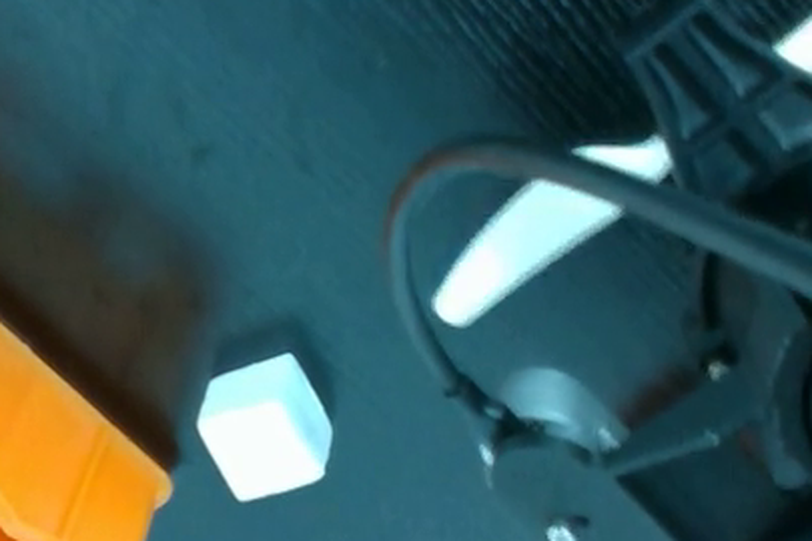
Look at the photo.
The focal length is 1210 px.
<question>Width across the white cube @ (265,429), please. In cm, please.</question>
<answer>4.4 centimetres</answer>
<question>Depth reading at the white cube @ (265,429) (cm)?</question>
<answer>40.9 centimetres</answer>
